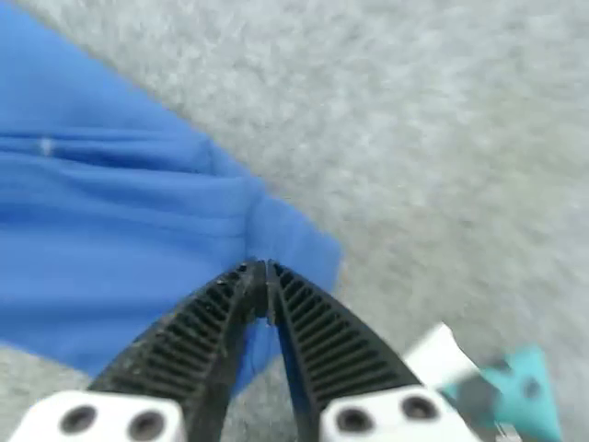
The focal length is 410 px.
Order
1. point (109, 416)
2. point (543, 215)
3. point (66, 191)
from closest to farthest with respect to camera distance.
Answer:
point (109, 416), point (66, 191), point (543, 215)

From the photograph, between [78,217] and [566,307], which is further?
[566,307]

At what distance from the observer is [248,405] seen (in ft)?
0.656

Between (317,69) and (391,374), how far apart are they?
134mm

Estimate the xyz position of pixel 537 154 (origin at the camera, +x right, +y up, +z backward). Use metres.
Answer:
(0.119, 0.034, -0.211)

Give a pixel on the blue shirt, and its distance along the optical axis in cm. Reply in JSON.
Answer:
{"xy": [92, 238], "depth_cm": 16.4}

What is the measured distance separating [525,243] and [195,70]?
183 millimetres

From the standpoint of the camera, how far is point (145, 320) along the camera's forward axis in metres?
0.169

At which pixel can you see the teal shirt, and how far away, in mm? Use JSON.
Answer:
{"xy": [530, 397], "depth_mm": 193}

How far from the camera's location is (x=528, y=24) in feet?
0.643

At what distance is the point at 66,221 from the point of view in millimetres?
162

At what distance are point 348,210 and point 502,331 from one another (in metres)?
0.113

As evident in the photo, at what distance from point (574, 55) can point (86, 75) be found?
0.730 ft

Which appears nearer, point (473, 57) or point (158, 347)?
point (158, 347)

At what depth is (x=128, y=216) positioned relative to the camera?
0.540ft

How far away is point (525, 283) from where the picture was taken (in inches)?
8.78

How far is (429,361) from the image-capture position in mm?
210

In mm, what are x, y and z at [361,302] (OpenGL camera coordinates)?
(29, -40, -203)

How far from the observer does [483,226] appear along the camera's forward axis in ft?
0.694
